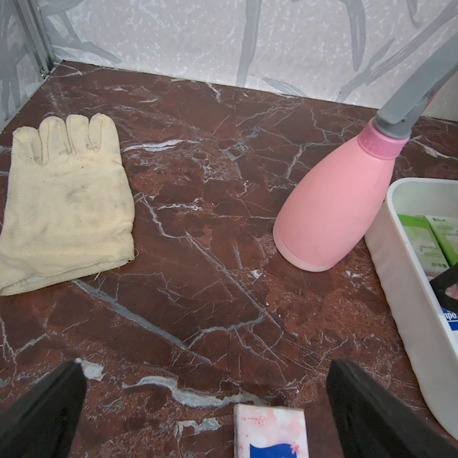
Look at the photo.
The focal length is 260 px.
**Sweeping upward from the bottom border of the picture, would the pink packet located at (268, 428) be reached after the glove located at (70, 205)?**
no

**If the camera moved only as far as the glove located at (70, 205) is away, would it still fall short of the pink packet located at (268, 428)?**
no

**Along the camera's left-right direction, which way would the glove located at (70, 205) have to move to get farther from the pink packet located at (268, 428): left or right?**
left

**If the image's left-right axis were kept as is, which side of the pink spray bottle located at (329, 208) would the glove located at (70, 205) be on: right or left?**
left

**Which direction of camera yaw, right or left, would take the pink spray bottle located at (329, 208) farther from the middle of the image?**
left

**If the photo were read like a map with north at the top, which of the pink packet located at (268, 428) or the glove located at (70, 205) would be further north?**
the glove

